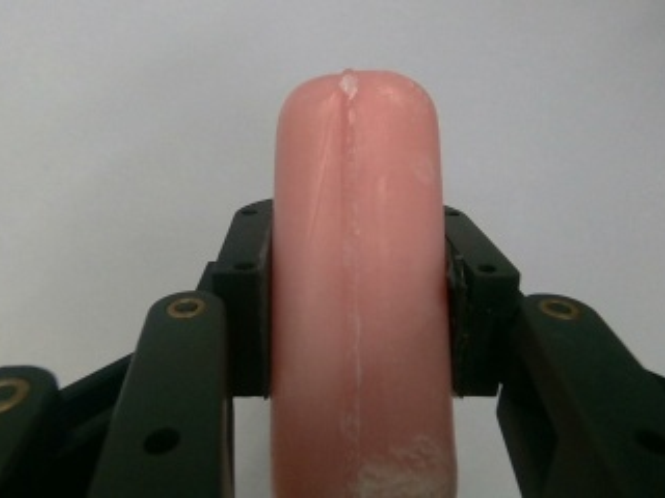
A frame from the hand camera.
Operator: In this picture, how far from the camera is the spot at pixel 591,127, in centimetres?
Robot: 21.6
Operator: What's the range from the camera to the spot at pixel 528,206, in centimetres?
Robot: 20.1
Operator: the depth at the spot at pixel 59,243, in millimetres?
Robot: 180
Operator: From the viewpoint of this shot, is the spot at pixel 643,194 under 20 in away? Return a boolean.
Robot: True
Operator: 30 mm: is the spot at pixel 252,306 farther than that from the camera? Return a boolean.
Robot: True
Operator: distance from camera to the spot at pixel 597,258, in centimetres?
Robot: 19.9
